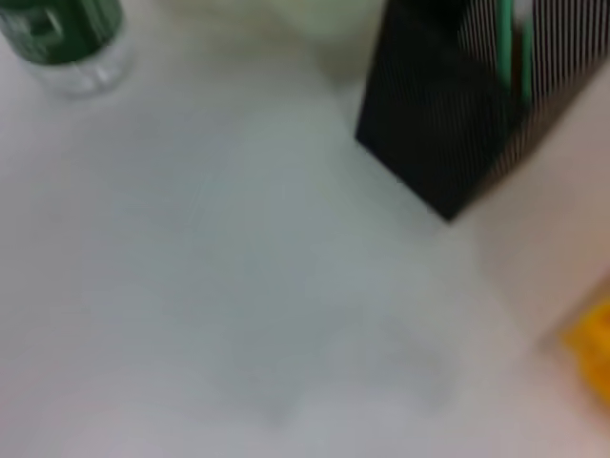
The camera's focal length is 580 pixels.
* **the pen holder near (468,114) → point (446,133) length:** 17 mm
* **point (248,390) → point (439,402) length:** 86 mm
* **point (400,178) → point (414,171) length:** 17 mm
